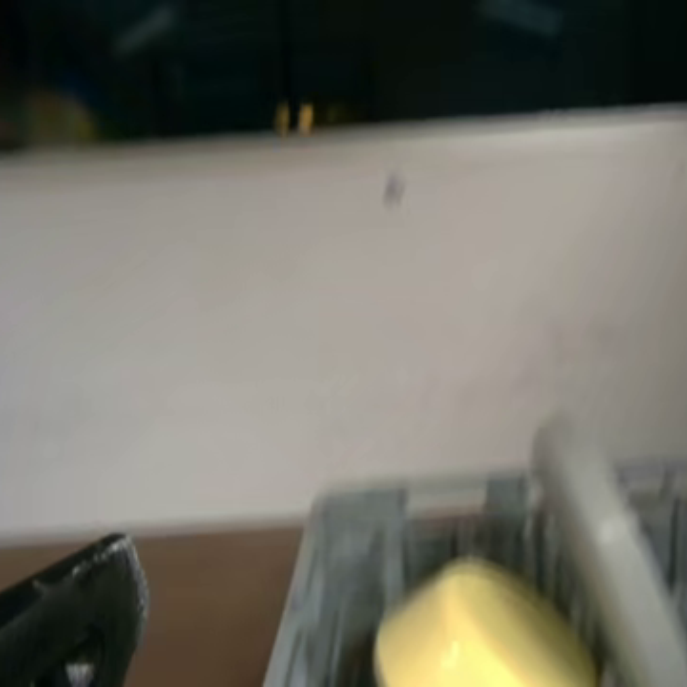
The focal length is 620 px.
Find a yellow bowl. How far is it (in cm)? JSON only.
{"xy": [476, 632], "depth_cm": 28.6}
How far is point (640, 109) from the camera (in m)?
0.596
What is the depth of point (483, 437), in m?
0.648
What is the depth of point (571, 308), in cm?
62.2
